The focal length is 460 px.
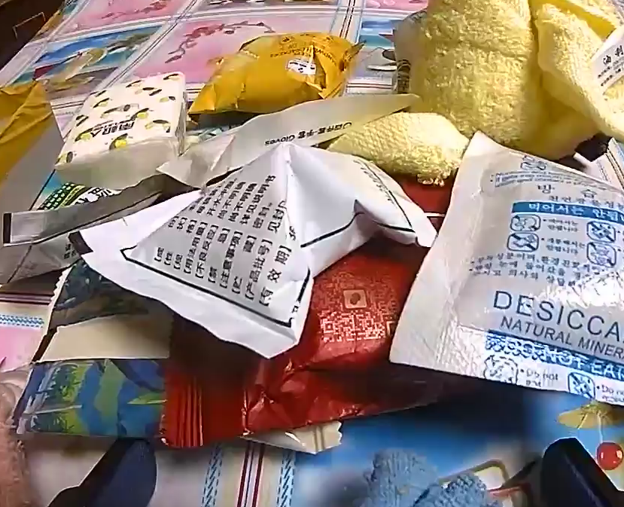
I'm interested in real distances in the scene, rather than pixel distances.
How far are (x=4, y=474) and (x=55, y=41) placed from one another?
403mm

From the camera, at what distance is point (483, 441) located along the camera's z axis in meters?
0.110

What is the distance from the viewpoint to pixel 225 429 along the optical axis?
0.310ft

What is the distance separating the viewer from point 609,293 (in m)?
0.084

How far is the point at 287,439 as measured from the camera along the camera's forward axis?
0.104 metres

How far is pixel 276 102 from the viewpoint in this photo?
0.201 metres

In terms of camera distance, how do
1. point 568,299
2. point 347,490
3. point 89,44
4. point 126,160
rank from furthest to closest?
point 89,44
point 126,160
point 347,490
point 568,299

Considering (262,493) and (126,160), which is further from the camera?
(126,160)

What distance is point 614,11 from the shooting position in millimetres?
119

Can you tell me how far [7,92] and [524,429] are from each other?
26.1cm

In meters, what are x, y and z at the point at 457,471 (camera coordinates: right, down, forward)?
(0.037, 0.055, 0.105)

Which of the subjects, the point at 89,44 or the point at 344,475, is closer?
the point at 344,475

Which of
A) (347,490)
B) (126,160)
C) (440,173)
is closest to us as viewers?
(347,490)

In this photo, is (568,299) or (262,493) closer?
(568,299)

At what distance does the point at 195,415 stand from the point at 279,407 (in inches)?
0.79

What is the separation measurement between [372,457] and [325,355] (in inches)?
1.43

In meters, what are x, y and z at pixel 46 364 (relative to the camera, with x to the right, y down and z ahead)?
(-0.078, 0.029, 0.116)

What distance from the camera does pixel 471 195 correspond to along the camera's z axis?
11.3 centimetres

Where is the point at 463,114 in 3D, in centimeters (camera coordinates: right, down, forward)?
(4.6, -4.4, 13.4)

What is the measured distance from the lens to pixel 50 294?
0.506 feet

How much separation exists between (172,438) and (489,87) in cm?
13.0

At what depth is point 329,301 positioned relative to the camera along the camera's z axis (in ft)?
0.335

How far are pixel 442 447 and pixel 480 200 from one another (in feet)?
0.211
